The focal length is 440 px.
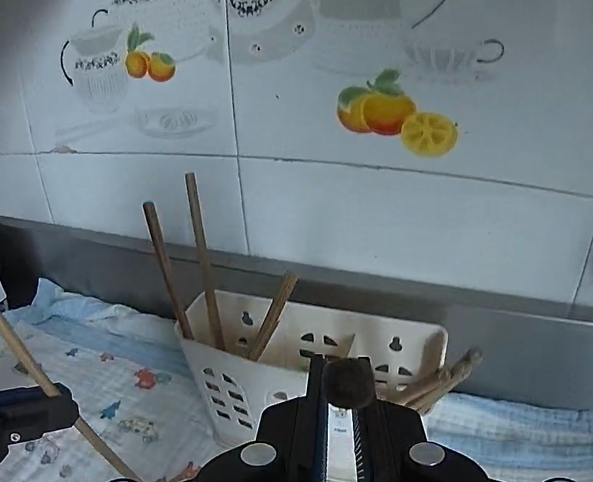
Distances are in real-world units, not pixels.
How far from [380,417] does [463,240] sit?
1.006ft

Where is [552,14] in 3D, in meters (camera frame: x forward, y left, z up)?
(0.253, -0.182, 0.169)

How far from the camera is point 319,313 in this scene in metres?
0.33

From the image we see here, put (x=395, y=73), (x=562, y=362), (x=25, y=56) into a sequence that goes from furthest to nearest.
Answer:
1. (x=25, y=56)
2. (x=562, y=362)
3. (x=395, y=73)

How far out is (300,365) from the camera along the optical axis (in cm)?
35.8

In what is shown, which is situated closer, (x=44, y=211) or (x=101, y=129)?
(x=101, y=129)

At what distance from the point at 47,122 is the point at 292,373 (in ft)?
1.47

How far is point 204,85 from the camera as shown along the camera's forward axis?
1.277 feet

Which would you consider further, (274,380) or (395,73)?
(395,73)

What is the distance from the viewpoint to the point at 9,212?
2.023 ft

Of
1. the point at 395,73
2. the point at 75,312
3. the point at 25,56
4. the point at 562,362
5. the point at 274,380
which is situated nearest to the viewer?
the point at 274,380

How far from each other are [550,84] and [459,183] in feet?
0.37

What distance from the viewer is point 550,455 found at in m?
0.33

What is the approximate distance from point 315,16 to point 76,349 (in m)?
0.47

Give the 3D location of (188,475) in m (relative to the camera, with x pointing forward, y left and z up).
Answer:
(0.350, 0.101, -0.209)

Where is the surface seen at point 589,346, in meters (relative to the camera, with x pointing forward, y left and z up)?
(0.333, -0.267, -0.095)

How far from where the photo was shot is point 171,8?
14.23 inches

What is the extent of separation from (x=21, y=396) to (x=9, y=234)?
53.6 centimetres

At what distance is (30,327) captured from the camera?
0.54 m

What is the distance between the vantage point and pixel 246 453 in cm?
7.6

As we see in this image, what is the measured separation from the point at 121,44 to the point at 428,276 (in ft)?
1.26

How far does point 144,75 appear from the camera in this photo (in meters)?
0.41

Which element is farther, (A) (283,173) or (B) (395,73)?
(A) (283,173)
